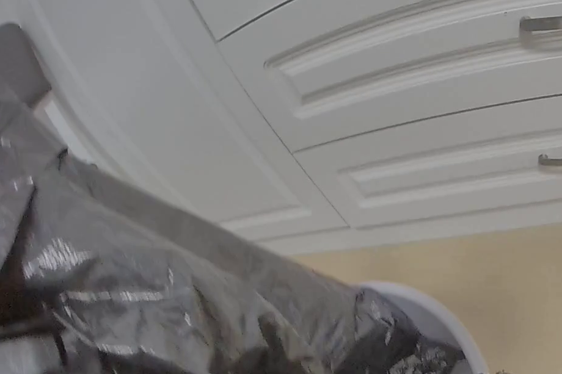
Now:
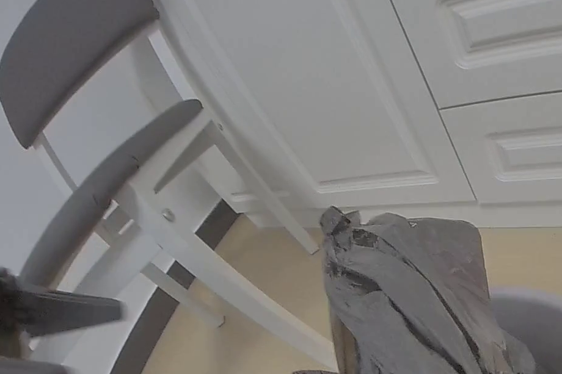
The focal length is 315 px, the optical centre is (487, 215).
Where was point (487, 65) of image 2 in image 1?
[320, 113]
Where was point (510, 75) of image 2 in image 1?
[341, 119]
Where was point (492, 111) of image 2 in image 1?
[336, 151]
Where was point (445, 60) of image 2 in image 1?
[285, 112]
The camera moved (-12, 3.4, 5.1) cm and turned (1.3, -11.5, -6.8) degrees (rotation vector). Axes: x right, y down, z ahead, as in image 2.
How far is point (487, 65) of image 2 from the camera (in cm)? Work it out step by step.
Same point in image 1: (320, 113)
Lens distortion: too large to triangulate
Estimated depth ≈ 34.8 cm
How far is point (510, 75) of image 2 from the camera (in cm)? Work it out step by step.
Same point in image 1: (341, 119)
Lens distortion: too large to triangulate
Estimated depth ≈ 35.1 cm
